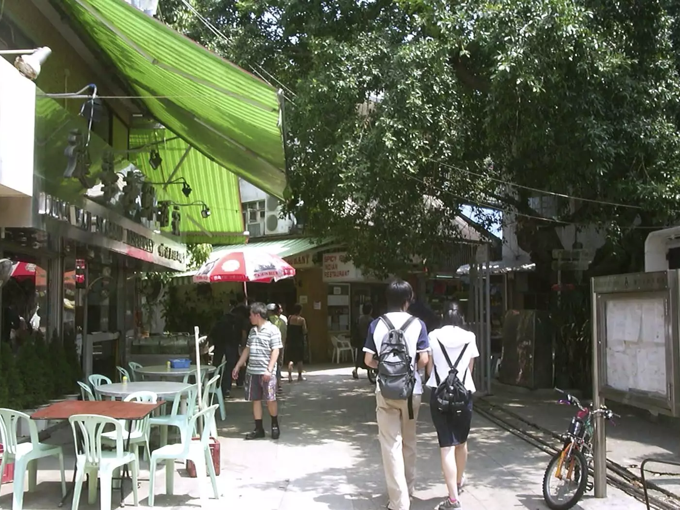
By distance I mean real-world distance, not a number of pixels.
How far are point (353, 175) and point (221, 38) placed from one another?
562cm

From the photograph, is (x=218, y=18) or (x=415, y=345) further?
(x=218, y=18)

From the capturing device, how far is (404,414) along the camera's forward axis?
18.9ft

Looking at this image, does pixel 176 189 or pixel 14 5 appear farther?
pixel 176 189

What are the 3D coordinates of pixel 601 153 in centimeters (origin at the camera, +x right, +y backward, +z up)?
(329, -903, 127)

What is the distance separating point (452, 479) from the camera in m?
5.64

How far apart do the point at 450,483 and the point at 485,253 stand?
26.7ft

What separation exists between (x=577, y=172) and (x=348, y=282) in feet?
38.1

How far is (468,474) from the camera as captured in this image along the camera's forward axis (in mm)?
7367

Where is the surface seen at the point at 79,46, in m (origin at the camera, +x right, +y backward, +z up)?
(-3.63, -9.88, 2.91)

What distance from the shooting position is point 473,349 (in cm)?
579

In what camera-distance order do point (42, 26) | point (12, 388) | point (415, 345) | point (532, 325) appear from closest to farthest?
point (415, 345)
point (12, 388)
point (42, 26)
point (532, 325)

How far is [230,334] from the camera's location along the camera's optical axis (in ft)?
39.6

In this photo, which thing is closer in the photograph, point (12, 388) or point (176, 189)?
point (12, 388)

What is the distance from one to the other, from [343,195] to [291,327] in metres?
6.69

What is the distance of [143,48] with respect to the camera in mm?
7450

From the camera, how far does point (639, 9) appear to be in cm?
986

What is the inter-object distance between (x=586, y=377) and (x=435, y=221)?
165 inches

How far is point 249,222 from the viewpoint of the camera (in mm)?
21794

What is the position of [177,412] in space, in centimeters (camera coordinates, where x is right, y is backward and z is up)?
(-178, -780, -173)

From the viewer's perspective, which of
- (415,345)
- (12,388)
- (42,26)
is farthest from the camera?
(42,26)

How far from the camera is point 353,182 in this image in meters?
9.08

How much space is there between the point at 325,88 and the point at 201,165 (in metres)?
5.36
